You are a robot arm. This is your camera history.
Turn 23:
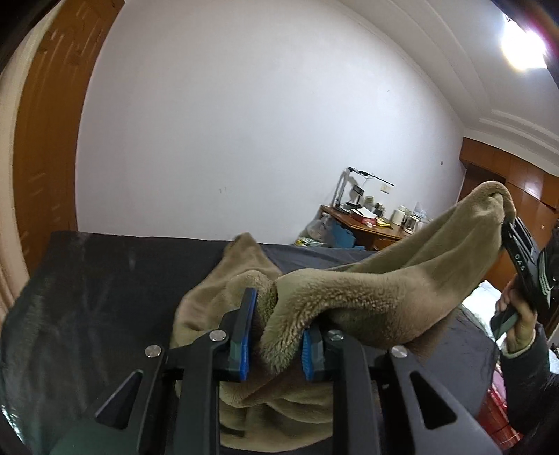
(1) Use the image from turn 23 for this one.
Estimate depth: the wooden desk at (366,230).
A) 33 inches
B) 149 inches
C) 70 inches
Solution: C
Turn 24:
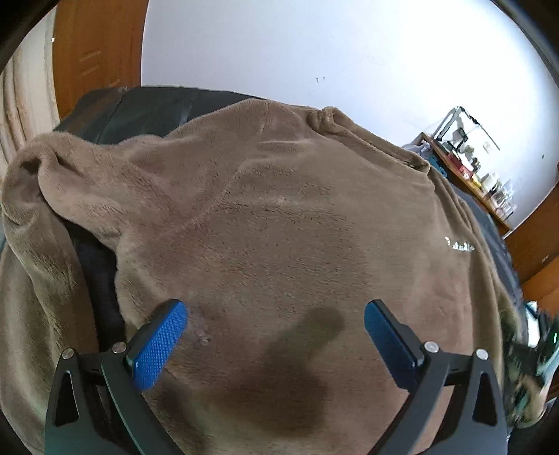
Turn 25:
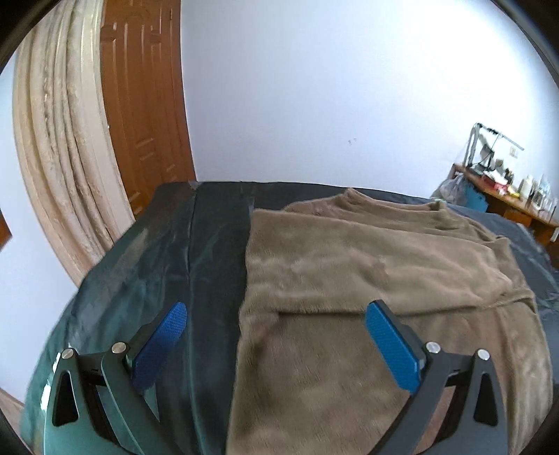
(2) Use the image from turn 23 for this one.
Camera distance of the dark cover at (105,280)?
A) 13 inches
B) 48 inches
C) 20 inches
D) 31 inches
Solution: A
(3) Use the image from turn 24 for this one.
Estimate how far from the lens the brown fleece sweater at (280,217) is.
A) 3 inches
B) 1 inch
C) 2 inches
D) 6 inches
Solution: D
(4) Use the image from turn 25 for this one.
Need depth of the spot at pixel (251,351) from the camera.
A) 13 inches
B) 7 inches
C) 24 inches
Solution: B
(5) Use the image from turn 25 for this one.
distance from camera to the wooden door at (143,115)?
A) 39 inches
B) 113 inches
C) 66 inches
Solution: A
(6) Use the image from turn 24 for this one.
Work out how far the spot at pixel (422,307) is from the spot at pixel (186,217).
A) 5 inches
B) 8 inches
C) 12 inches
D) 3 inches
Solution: B
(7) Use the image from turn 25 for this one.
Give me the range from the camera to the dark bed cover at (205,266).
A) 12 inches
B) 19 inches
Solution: A
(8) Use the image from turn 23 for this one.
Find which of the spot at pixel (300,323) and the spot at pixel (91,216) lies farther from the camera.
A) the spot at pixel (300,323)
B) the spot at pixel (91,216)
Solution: B
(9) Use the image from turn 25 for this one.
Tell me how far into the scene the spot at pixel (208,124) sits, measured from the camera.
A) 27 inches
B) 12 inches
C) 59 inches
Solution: C
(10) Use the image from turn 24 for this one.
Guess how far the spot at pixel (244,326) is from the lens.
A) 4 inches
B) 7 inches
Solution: A
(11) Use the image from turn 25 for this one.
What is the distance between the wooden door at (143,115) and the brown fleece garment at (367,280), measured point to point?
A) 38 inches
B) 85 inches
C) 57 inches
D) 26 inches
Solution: C
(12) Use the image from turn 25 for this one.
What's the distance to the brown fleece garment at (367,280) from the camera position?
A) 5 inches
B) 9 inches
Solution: B
